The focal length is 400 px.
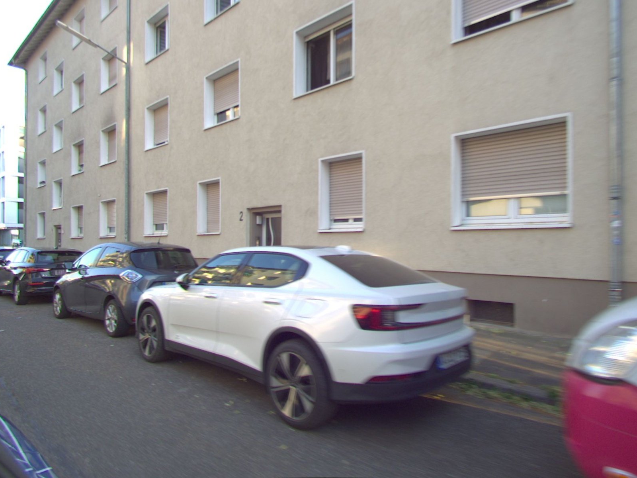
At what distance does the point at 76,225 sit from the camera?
68.1 feet

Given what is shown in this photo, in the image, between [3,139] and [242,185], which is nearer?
[242,185]

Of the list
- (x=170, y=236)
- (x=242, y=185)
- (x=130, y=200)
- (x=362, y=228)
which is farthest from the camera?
(x=130, y=200)

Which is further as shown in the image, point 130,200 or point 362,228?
point 130,200

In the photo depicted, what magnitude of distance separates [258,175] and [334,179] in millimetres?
2337

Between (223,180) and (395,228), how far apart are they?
581cm

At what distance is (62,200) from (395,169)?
20.6 m

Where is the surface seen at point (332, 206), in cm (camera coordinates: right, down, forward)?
(32, -70, 893)

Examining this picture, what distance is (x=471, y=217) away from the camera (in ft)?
22.5

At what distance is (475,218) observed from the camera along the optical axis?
22.3ft

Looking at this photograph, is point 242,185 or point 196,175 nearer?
point 242,185

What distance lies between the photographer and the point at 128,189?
51.7 feet

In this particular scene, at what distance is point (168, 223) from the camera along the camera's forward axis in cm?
1351

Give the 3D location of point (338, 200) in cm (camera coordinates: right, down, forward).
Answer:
(45, -82, 884)

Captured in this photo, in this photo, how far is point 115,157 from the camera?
54.7ft

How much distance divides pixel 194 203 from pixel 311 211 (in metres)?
5.02

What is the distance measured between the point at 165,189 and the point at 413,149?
9386 mm

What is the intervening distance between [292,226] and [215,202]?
3.82 meters

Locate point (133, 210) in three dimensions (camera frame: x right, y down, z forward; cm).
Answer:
(-710, -109, 1542)

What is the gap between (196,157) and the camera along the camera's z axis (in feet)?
40.4

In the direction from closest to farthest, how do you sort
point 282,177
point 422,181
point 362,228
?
point 422,181 → point 362,228 → point 282,177

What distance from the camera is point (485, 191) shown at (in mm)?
6622

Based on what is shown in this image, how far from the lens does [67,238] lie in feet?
68.3
